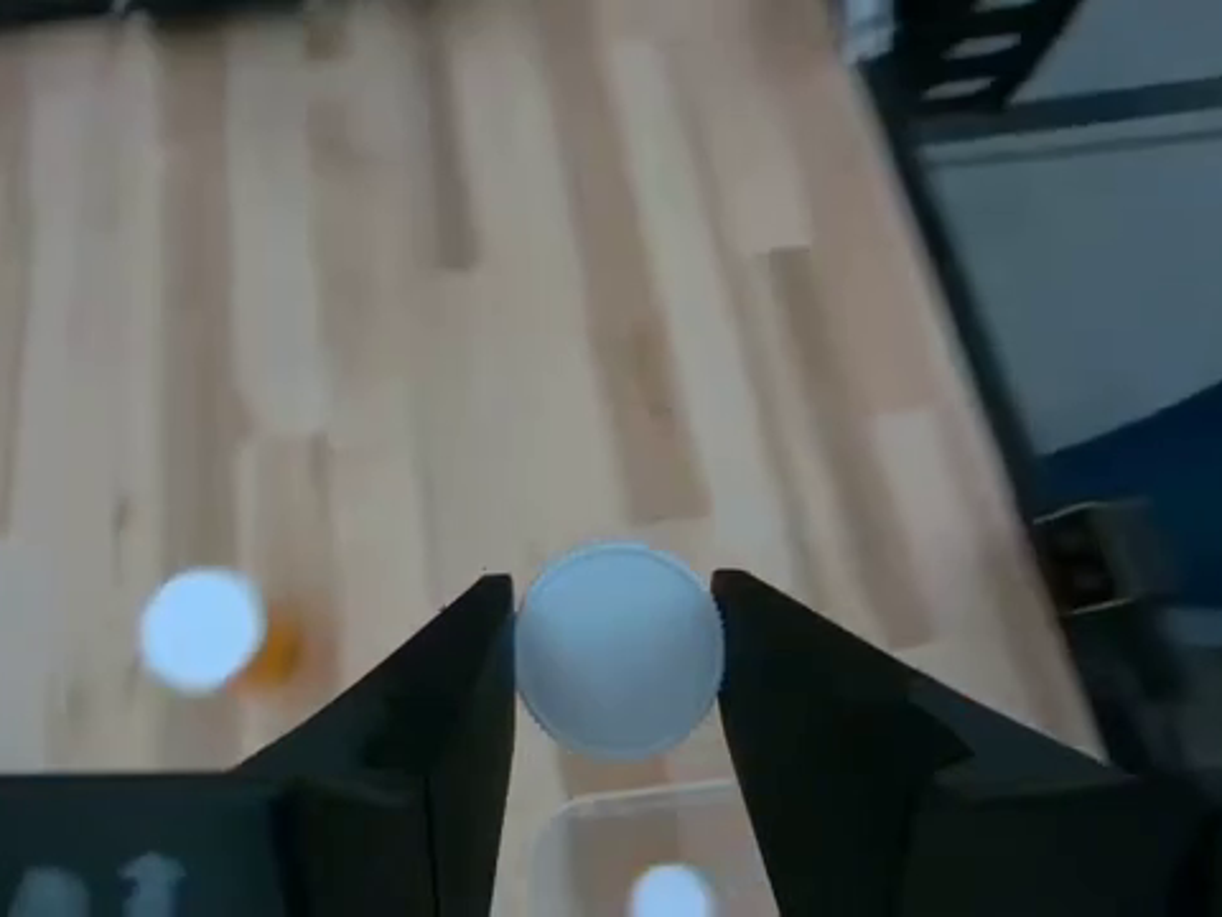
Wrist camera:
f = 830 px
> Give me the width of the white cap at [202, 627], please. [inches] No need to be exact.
2 in wide.
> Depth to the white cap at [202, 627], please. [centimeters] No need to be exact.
I'd estimate 31 cm.
